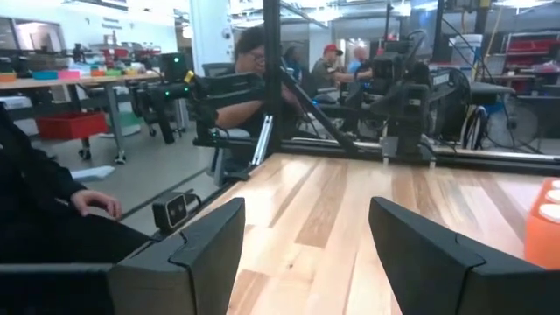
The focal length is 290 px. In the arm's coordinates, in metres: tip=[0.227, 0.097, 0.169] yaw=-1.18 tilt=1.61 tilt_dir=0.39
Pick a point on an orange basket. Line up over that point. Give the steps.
Orange basket: at (543, 228)
Going straight down, the gripper lands: below the picture
Error right in the picture ≈ 0.317 m
Error up in the picture ≈ 0.206 m
Picture right, in the arm's axes = (cos(yaw), sin(yaw)) = (cos(-1.18), sin(-1.18)) = (0.381, -0.925)
Picture up, in the arm's axes = (-sin(yaw), cos(yaw)) = (0.925, 0.381)
Move = error right × picture right + error up × picture up = 0.317 × (0.381, -0.925) + 0.206 × (0.925, 0.381) = (0.311, -0.215) m
Goal = tip + move = (0.227, 0.097) + (0.311, -0.215) = (0.538, -0.118) m
Distance to move = √(0.311² + (-0.215)²) = 0.378 m
Lined up already (within 0.02 m)? 0.378 ≥ 0.02, so no
